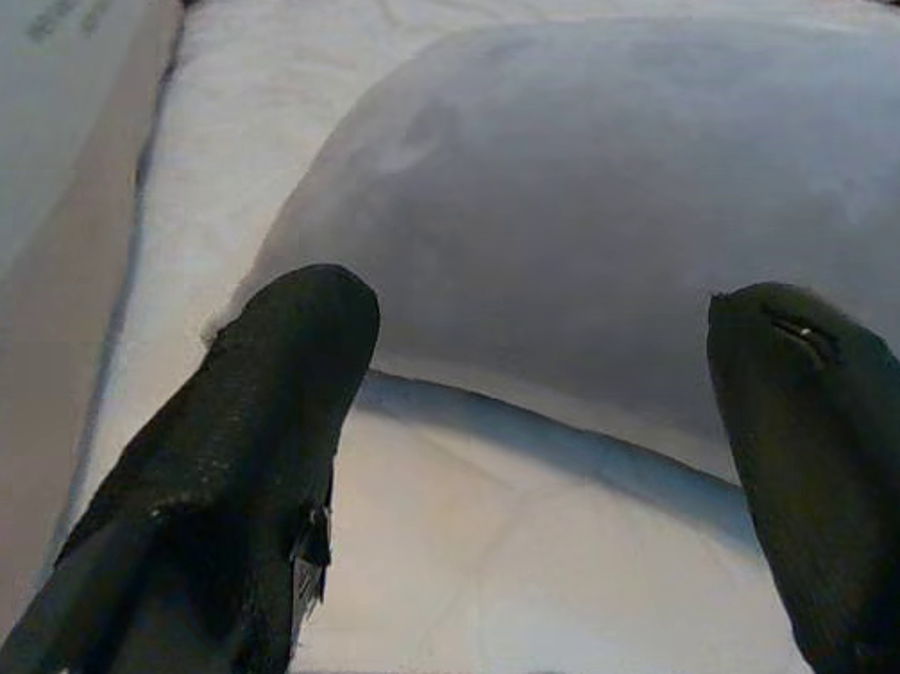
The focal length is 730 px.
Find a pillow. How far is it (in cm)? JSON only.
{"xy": [544, 193], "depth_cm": 26.6}
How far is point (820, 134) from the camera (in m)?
0.248
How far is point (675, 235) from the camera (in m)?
0.244
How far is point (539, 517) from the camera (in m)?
0.294
